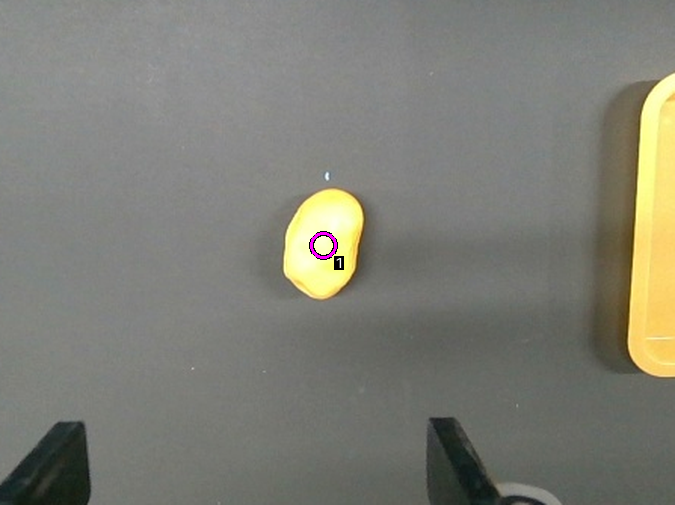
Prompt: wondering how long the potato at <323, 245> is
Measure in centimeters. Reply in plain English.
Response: Somewhere around 9.3 cm.

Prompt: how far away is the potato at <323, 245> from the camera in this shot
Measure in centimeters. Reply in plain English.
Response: Somewhere near 47.9 cm.

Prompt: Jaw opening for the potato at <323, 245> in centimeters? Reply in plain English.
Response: The potato at <323, 245>: about 6.5 cm.

